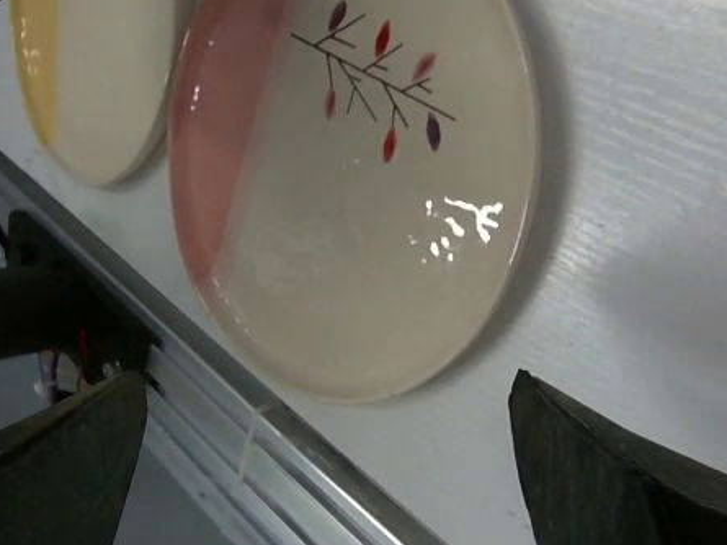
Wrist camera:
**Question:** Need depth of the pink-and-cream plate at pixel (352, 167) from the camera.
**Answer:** 26.7cm from the camera.

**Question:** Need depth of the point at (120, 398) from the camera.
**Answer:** 13.1cm from the camera.

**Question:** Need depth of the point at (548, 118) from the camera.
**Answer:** 21.5cm from the camera.

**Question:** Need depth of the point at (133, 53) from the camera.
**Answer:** 35.9cm from the camera.

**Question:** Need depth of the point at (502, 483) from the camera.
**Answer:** 24.2cm from the camera.

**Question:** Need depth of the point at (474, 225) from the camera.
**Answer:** 23.1cm from the camera.

